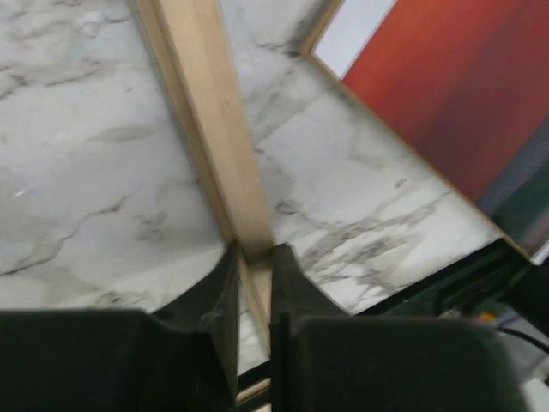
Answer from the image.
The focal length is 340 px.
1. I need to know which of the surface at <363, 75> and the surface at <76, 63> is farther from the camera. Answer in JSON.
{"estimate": "surface at <363, 75>"}
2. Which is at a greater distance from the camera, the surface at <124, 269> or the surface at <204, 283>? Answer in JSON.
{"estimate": "surface at <124, 269>"}
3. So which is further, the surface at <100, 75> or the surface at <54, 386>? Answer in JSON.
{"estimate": "surface at <100, 75>"}
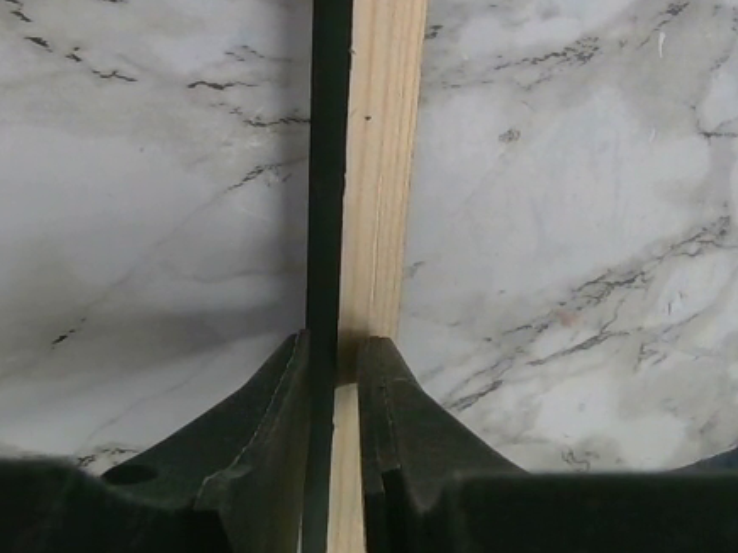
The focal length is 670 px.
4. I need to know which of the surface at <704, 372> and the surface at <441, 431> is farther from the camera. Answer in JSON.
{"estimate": "surface at <704, 372>"}
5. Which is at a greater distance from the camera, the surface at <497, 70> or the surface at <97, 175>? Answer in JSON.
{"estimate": "surface at <497, 70>"}
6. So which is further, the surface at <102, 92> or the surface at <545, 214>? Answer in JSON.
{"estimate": "surface at <545, 214>"}
